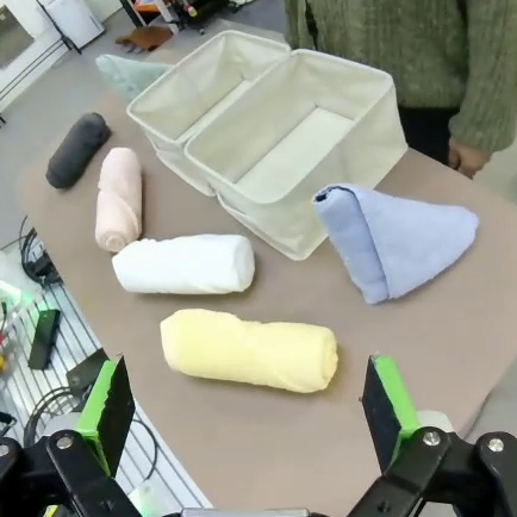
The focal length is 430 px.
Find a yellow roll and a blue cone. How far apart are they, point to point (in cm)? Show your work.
Yellow roll: at (248, 349), depth ≈ 51.7 cm
Blue cone: at (398, 242), depth ≈ 48.4 cm
Gap across the image ≈ 21.9 cm
Depth gap = 51.7 - 48.4 = 3.3 cm
Straight-line distance = sqrt(gap across the image^2 + depth gap^2) = sqrt(21.9^2 + 3.3^2) = 22.1 cm
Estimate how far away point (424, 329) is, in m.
0.516
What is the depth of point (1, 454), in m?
0.087
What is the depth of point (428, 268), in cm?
51.8
